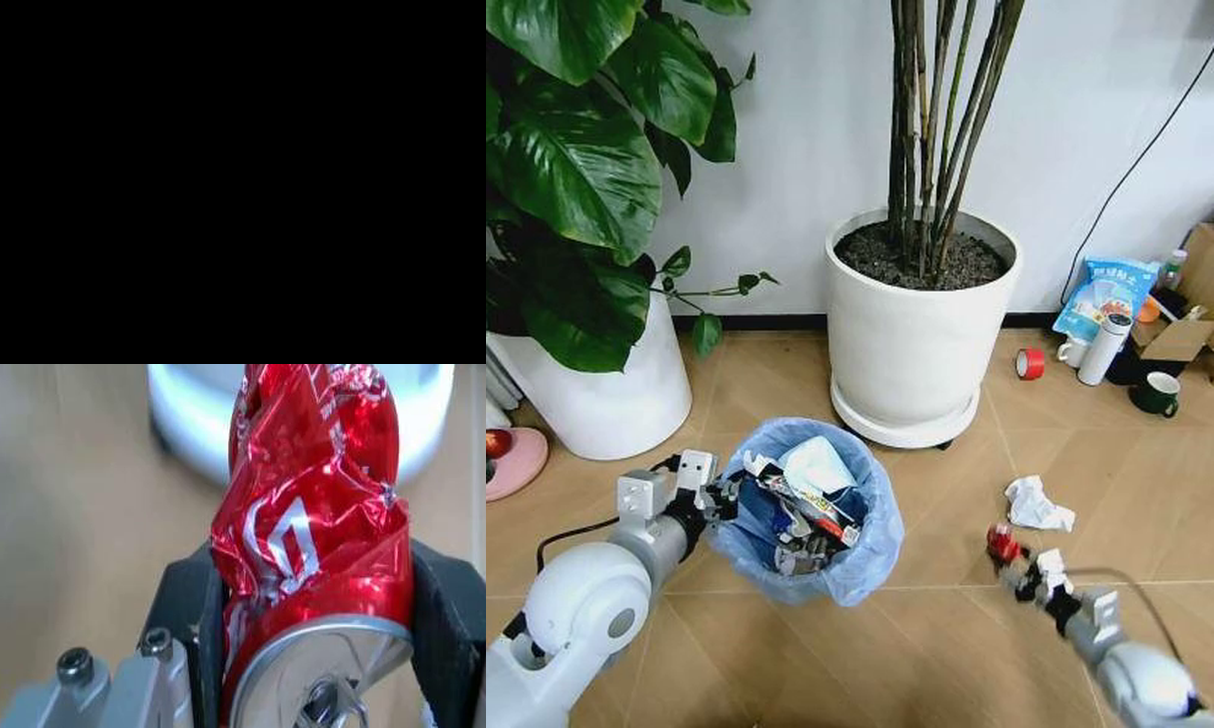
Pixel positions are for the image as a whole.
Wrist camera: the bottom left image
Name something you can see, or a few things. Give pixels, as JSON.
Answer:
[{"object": "crushed red can", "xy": [308, 576]}]

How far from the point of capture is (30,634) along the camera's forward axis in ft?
1.421

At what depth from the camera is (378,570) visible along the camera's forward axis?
0.110 meters

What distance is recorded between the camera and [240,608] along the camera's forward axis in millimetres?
118

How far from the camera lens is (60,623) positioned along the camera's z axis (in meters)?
0.441

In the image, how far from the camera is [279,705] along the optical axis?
11.3cm

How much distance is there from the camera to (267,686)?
0.360ft
